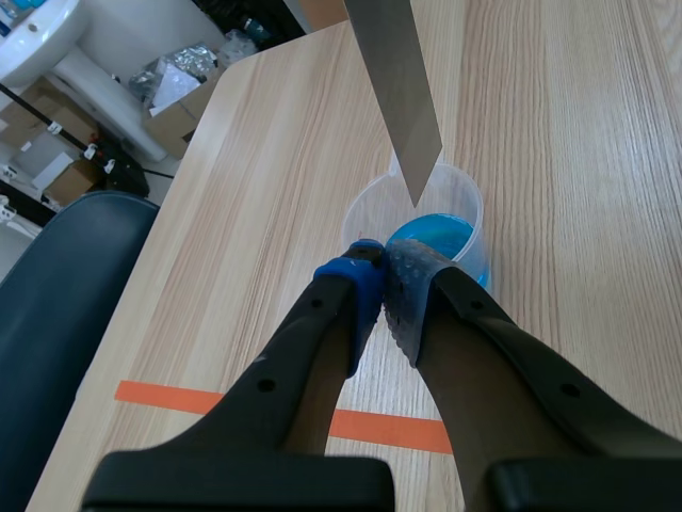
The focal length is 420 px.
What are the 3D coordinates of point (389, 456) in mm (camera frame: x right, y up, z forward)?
(30, -130, 282)

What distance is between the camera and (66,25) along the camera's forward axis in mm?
1695

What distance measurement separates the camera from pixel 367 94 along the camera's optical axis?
19.30 inches

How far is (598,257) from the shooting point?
0.285 m

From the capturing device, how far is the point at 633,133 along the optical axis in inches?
12.52

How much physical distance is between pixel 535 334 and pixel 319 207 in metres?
0.241

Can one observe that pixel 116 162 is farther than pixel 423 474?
Yes

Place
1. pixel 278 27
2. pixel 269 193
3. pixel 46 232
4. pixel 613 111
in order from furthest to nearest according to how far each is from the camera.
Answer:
pixel 278 27 > pixel 46 232 > pixel 269 193 > pixel 613 111

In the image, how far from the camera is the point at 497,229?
0.330 m

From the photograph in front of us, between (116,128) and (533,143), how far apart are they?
7.708ft

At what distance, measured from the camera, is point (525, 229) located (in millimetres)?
319

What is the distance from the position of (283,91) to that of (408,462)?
1.623 feet

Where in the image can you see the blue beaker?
(433, 229)

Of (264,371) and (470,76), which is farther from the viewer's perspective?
(470,76)

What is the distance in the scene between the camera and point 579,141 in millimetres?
336

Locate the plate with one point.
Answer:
(395, 84)

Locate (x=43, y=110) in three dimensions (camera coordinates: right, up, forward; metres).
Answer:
(-1.407, 0.715, 1.935)

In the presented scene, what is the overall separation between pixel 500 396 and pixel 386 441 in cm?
23.2

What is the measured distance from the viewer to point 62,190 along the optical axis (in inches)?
75.95
